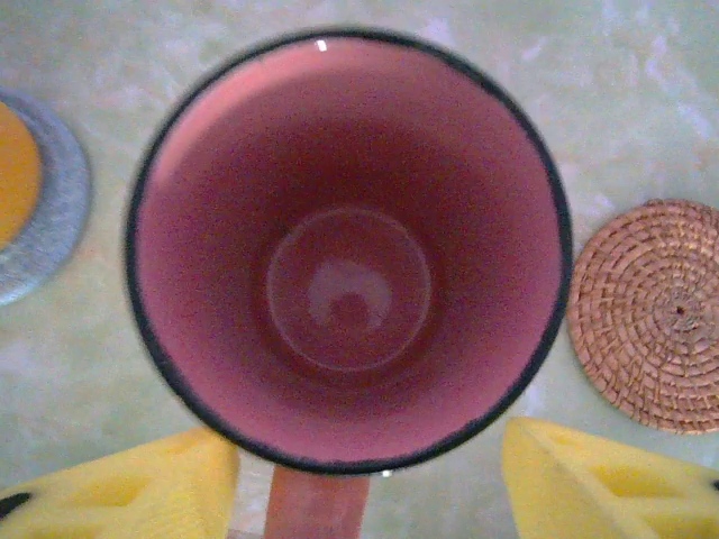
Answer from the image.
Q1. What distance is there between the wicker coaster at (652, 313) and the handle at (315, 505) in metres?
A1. around 0.187 m

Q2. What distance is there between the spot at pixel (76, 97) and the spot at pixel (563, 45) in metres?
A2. around 0.243 m

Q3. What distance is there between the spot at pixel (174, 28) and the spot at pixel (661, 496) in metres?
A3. around 0.256 m

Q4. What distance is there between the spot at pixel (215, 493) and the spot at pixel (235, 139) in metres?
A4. around 0.074 m

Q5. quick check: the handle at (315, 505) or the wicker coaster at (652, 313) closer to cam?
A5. the handle

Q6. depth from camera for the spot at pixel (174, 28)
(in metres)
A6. around 0.215 m

